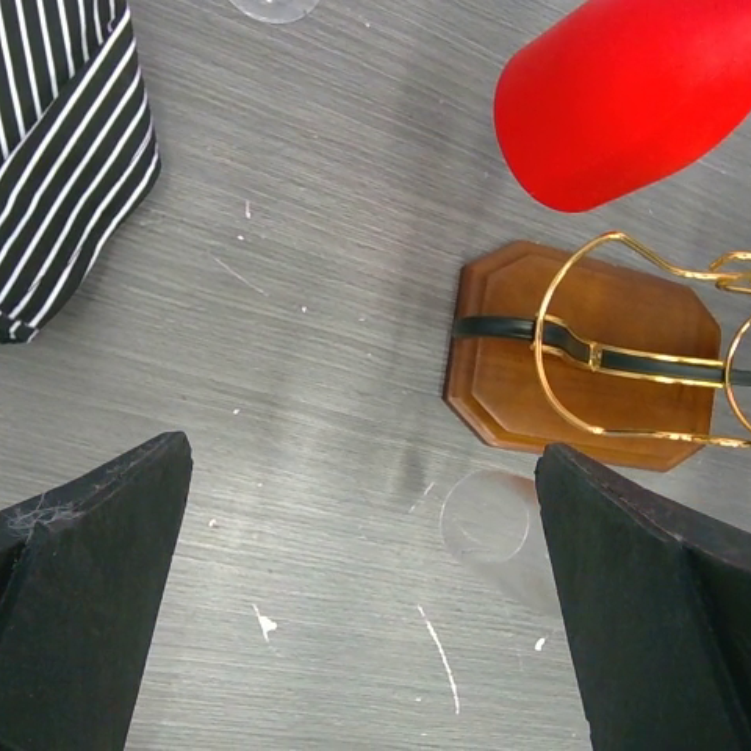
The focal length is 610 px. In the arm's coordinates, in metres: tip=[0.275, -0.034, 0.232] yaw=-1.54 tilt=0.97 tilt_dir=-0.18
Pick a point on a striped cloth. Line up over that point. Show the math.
Striped cloth: pixel (14, 152)
Spot straight below the gripper: (252, 425)
Gap right in the picture ~ -0.124 m
Gap up in the picture ~ 0.134 m
Picture right, in the arm's axes = (cos(yaw), sin(yaw)) = (cos(-1.54), sin(-1.54)) = (0.031, -1.000)
Picture up, in the arm's axes = (-sin(yaw), cos(yaw)) = (1.000, 0.031)
Move = gap right * picture right + gap up * picture up = -0.124 * (0.031, -1.000) + 0.134 * (1.000, 0.031) = (0.130, 0.128) m
Target = tip + move = (0.275, -0.034) + (0.130, 0.128) = (0.405, 0.094) m
Length of the move = sqrt(0.130**2 + 0.128**2) = 0.182 m
Already lined up (within 0.02 m)? 0.182 >= 0.02, so no
